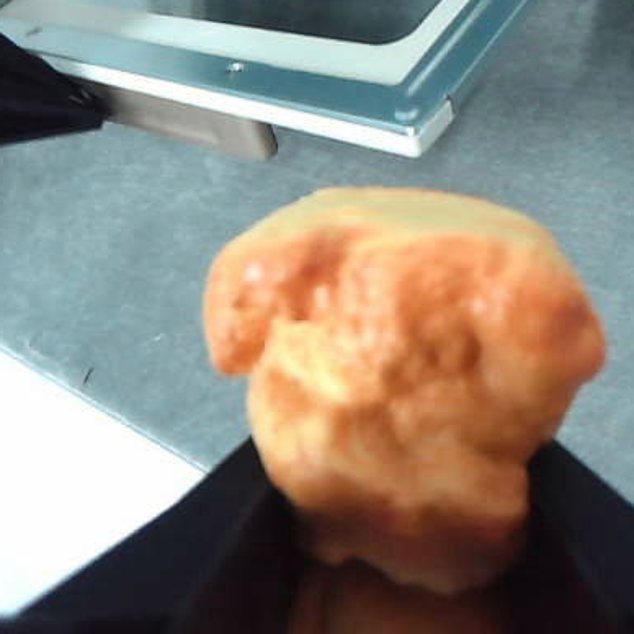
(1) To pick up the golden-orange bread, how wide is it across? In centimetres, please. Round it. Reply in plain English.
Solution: My estimate is 4 cm.
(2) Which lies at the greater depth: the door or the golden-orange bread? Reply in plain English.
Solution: The more distant is the door.
